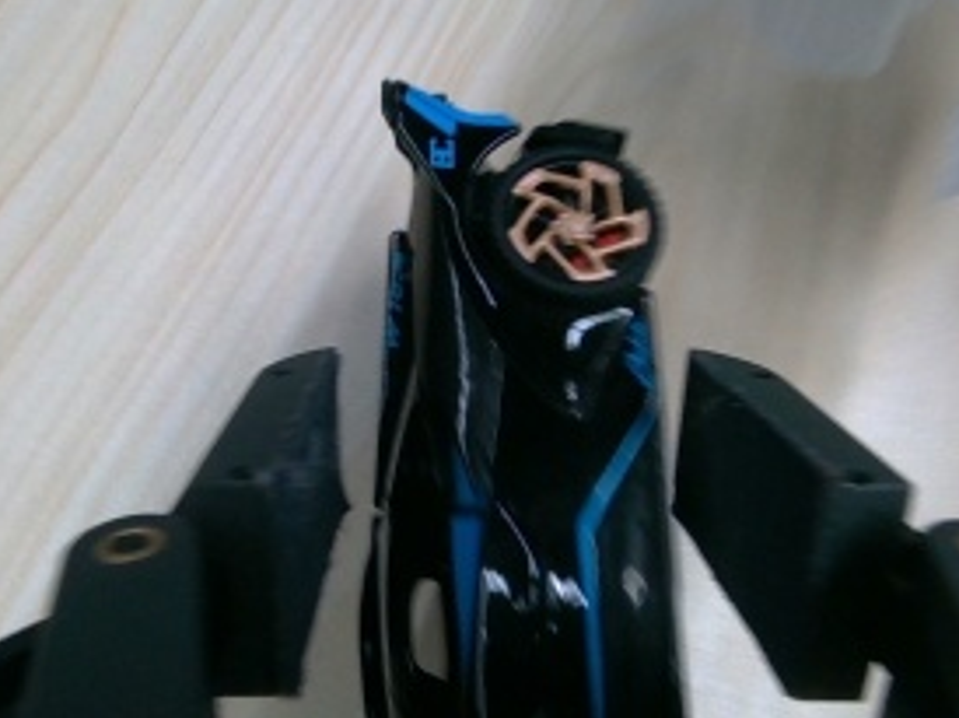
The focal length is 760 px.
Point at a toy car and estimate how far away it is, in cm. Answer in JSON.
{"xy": [519, 527], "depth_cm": 7.7}
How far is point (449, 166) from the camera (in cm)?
8.6
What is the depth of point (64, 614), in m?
0.057
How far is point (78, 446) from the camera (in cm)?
15.1
